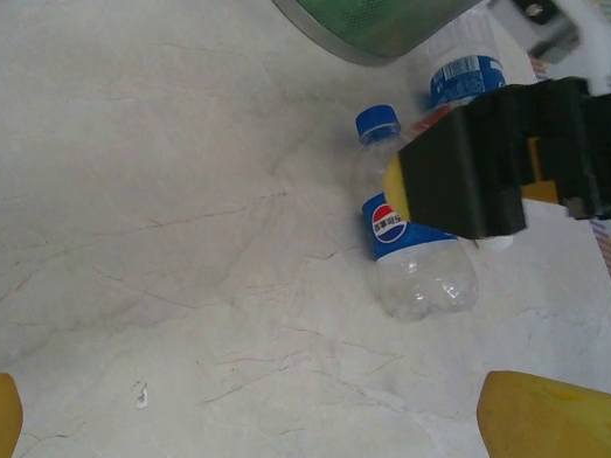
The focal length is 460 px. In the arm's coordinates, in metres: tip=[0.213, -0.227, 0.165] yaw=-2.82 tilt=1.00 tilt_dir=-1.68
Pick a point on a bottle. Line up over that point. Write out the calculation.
Bottle: pixel (421, 276)
Where the gripper would land: (69, 416)
Error right in the image ≈ 0.195 m
Error up in the image ≈ 0.085 m
Image right, in the arm's axes = (cos(yaw), sin(yaw)) = (cos(-2.82), sin(-2.82)) = (-0.949, -0.316)
Image up, in the arm's axes = (-sin(yaw), cos(yaw)) = (0.316, -0.949)
Move = error right * image right + error up * image up = 0.195 * (-0.949, -0.316) + 0.085 * (0.316, -0.949) = (-0.158, -0.142) m
New position = tip + move = (0.213, -0.227) + (-0.158, -0.142) = (0.055, -0.369) m
Length of the move = sqrt((-0.158)^2 + (-0.142)^2) = 0.212 m
Lined up before moving (within 0.02 m)? 0.212 >= 0.02, so no
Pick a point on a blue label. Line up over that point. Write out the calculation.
Blue label: pixel (473, 75)
Where the gripper would land: (69, 416)
Error right in the image ≈ 0.290 m
Error up in the image ≈ 0.283 m
Image right, in the arm's axes = (cos(yaw), sin(yaw)) = (cos(-2.82), sin(-2.82)) = (-0.949, -0.316)
Image up, in the arm's axes = (-sin(yaw), cos(yaw)) = (0.316, -0.949)
Move = error right * image right + error up * image up = 0.290 * (-0.949, -0.316) + 0.283 * (0.316, -0.949) = (-0.186, -0.360) m
New position = tip + move = (0.213, -0.227) + (-0.186, -0.360) = (0.027, -0.587) m
Length of the move = sqrt((-0.186)^2 + (-0.360)^2) = 0.405 m
Lined up before moving (within 0.02 m)? 0.405 >= 0.02, so no
